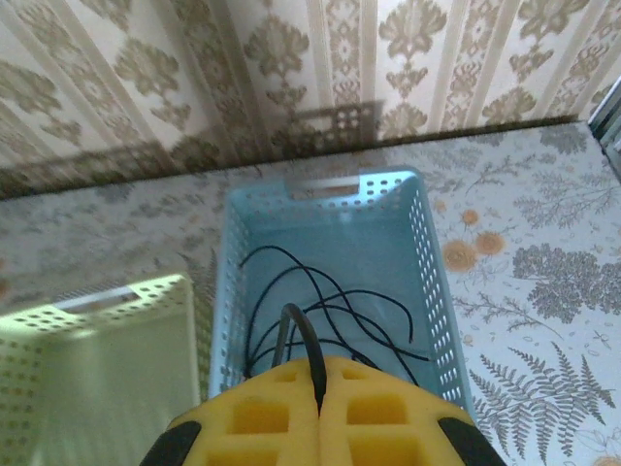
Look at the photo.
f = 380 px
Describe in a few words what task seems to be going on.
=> Moving black cables with a gripper
What depth would a depth sensor at the camera report for the basket at x=426, y=252?
=> 37.9 cm.
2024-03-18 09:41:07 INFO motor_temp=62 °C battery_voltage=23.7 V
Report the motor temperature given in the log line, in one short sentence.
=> The motor temperature is 62 °C.
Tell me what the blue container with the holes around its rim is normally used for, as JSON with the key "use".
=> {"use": "storing and carrying small items"}
Estimate the camera's range to the spot at pixel x=244, y=160.
=> 54.0 cm.
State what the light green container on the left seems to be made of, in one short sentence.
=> It seems to be made of plastic.
Okay, the spot at pixel x=131, y=329 versus the spot at pixel x=367, y=158: which one's closer to the camera?
=> The spot at pixel x=131, y=329.
